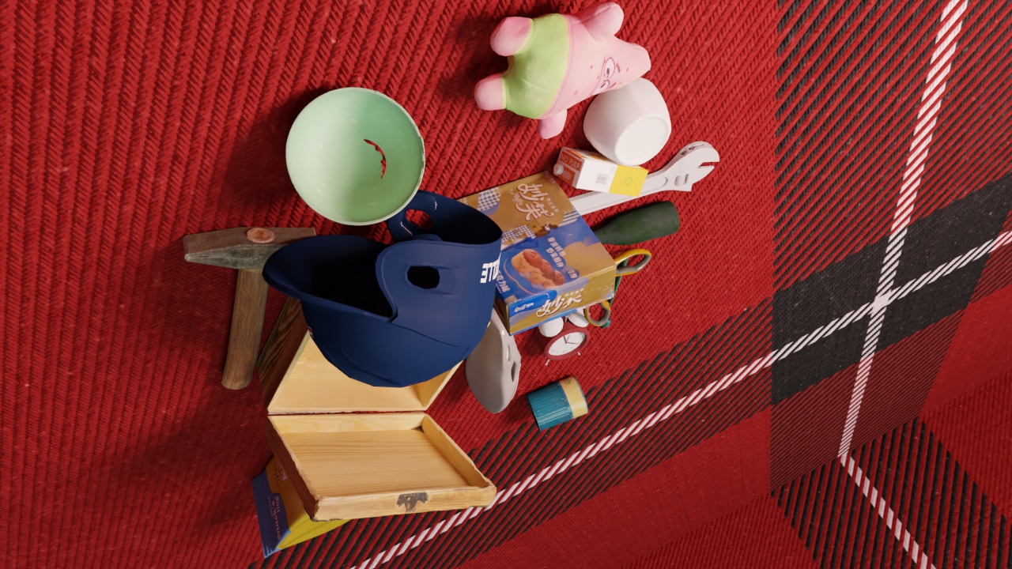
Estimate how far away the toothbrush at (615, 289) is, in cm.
130.8
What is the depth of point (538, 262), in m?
0.941
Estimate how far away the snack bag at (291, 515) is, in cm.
127.1
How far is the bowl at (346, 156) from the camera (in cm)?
82.6
